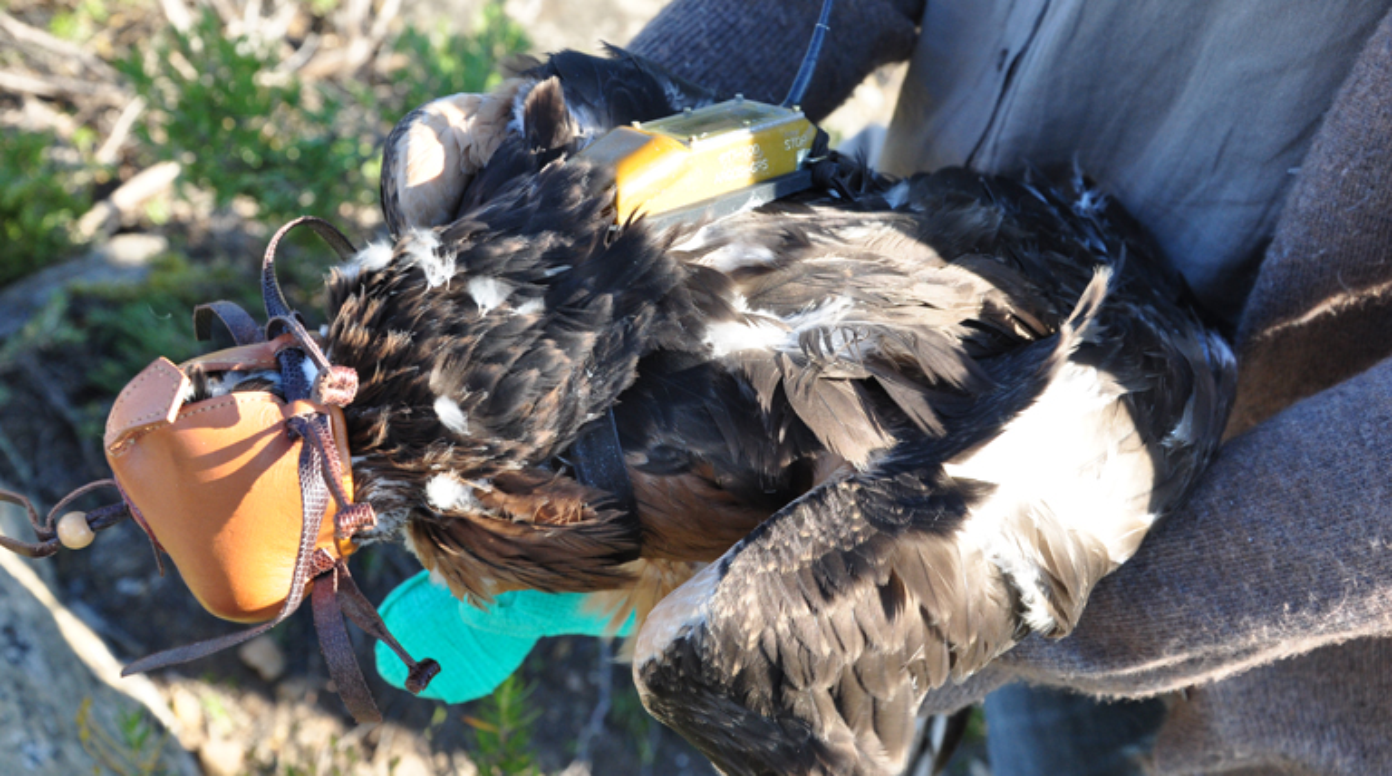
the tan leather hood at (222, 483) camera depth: 300 millimeters
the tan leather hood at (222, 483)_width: 63 millimeters
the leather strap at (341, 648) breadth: 9 millimeters
